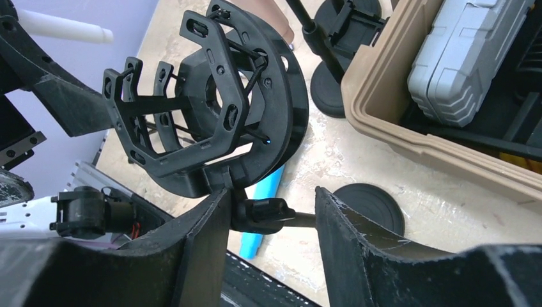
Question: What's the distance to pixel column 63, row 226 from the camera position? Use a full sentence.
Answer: The range from the camera to pixel column 63, row 226 is 45.9 cm.

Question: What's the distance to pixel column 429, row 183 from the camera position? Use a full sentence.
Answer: The range from the camera to pixel column 429, row 183 is 34.8 cm.

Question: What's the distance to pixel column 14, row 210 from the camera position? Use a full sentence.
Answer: The range from the camera to pixel column 14, row 210 is 43.4 cm.

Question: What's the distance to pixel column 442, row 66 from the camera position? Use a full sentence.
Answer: The range from the camera to pixel column 442, row 66 is 23.5 cm.

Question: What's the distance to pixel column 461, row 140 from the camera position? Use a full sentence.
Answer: The range from the camera to pixel column 461, row 140 is 28.4 cm.

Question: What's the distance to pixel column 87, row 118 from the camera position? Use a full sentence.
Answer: The range from the camera to pixel column 87, row 118 is 22.9 cm.

